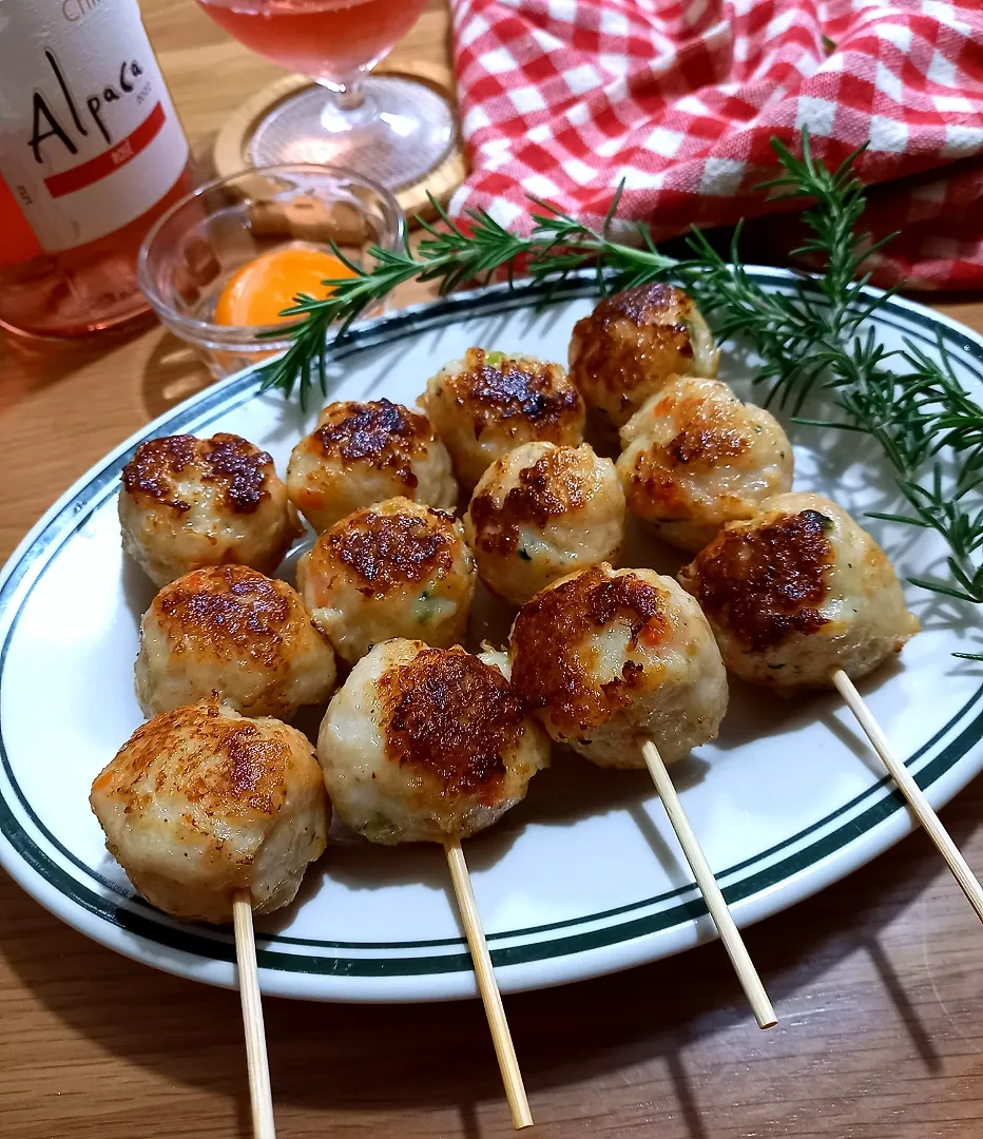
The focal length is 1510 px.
Please estimate how far the glass base located at (x=361, y=132) lies from the chicken meatball skewer located at (x=435, y=776). Use millimetres.
231

How far are the wooden skewer located at (x=710, y=890) and the rosemary sprig located at (x=454, y=269) from each other in millimetres?
164

Estimate the camera's range to the small glass bowl. Use millimetres.
394

